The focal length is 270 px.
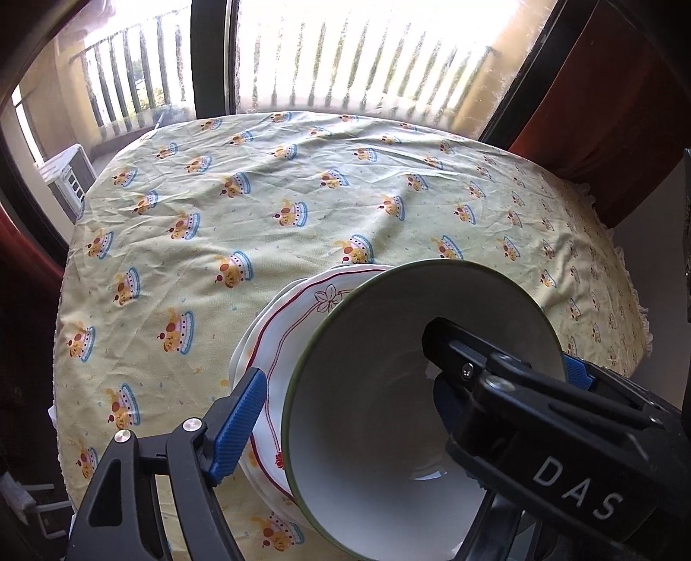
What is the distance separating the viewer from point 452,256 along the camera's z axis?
0.287 m

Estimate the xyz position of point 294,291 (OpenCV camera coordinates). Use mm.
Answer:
(-36, -6, 176)

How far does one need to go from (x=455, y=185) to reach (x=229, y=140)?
34.2cm

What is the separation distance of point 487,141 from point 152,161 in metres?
0.851

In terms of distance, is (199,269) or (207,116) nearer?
(199,269)

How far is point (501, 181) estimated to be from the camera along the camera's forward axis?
41.0 centimetres

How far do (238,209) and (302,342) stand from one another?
0.175 m

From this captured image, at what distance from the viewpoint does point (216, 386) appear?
18.0 cm

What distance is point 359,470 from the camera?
94 mm

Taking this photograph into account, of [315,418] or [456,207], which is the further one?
[456,207]

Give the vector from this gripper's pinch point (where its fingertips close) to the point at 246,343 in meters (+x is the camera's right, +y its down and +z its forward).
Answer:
(-0.065, -0.008, 0.029)

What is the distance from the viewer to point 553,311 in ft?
0.965

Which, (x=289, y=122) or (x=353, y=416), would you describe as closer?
(x=353, y=416)

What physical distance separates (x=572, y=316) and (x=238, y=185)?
0.501 m

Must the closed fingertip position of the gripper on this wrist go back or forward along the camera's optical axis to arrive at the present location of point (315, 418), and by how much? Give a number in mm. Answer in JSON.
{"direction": "back", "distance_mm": 46}

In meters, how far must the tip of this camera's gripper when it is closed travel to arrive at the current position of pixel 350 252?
0.142

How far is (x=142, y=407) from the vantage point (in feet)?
0.510

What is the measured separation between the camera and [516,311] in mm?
101

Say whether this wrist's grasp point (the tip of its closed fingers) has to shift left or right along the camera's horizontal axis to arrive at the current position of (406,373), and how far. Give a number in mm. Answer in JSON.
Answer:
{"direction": "right", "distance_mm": 28}

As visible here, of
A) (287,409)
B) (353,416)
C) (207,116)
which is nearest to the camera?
(287,409)

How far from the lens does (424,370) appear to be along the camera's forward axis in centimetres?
12.4

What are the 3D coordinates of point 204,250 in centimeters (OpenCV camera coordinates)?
(-13.7, -4.9, 22.4)

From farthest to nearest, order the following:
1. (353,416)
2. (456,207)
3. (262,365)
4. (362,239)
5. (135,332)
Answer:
(456,207) > (362,239) > (135,332) > (262,365) > (353,416)

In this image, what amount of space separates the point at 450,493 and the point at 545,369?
0.243 feet

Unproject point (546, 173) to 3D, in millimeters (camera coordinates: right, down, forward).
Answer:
(539, -347, 507)

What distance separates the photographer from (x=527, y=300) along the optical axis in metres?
0.098

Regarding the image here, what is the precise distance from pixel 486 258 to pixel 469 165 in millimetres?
217
